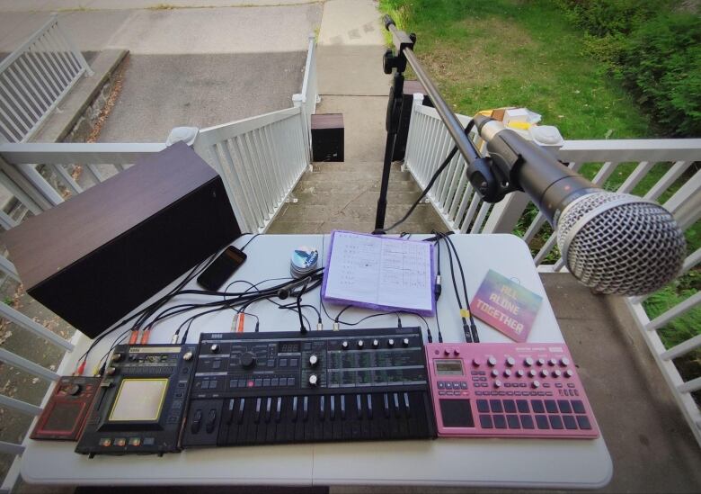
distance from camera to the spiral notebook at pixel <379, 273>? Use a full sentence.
Looking through the camera, the spiral notebook at pixel <379, 273> is about 1005 millimetres away.
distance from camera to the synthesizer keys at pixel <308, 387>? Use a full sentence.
Looking through the camera, the synthesizer keys at pixel <308, 387> is about 807 millimetres away.
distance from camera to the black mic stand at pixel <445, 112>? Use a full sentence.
Looking through the camera, the black mic stand at pixel <445, 112> is about 707 millimetres away.
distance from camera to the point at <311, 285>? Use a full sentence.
Looking through the camera, the point at <311, 285> is about 1008 millimetres away.
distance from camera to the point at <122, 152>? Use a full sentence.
Looking through the camera, the point at <122, 152> is about 1112 millimetres away.
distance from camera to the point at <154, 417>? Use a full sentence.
Looking through the camera, the point at <154, 417> is about 771 millimetres away.
